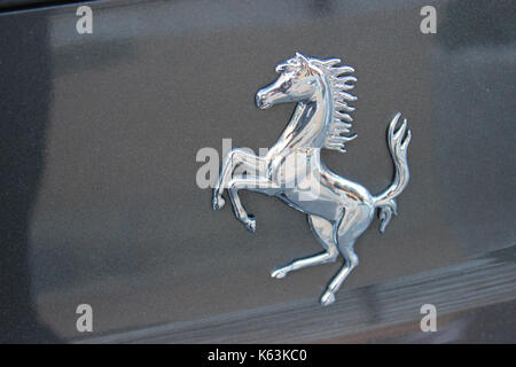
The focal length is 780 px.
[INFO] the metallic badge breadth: 76 mm
